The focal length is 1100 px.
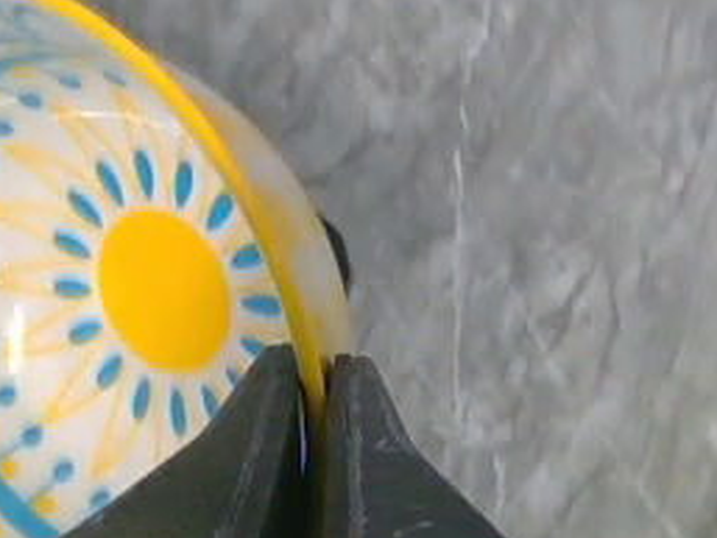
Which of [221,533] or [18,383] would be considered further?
[18,383]

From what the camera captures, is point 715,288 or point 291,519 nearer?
point 291,519

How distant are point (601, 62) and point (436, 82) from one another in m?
0.062

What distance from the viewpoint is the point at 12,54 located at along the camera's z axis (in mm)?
171

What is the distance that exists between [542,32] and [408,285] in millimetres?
104

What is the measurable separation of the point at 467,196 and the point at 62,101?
8.49 inches

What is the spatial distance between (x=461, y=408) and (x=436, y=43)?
127 mm

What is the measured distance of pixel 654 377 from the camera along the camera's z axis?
38.5cm

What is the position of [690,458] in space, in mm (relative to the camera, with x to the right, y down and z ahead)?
(117, 67, 385)

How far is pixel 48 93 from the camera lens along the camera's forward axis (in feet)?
0.588

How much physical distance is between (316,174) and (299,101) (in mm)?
25

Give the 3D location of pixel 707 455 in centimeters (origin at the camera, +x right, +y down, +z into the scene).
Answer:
(12.3, 6.6, 38.6)

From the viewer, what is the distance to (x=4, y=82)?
0.178m

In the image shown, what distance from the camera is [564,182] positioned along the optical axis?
385mm

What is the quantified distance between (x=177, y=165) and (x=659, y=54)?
264 mm

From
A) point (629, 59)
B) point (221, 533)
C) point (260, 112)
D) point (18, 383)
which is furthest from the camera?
point (629, 59)

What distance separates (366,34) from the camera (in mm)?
376

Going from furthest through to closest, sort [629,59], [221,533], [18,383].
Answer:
[629,59] → [18,383] → [221,533]

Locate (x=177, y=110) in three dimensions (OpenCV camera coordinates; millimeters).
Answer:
(-23, -21, 142)

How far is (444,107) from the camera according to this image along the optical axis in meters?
0.379

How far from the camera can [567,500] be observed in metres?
0.375

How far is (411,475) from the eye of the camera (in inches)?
3.89
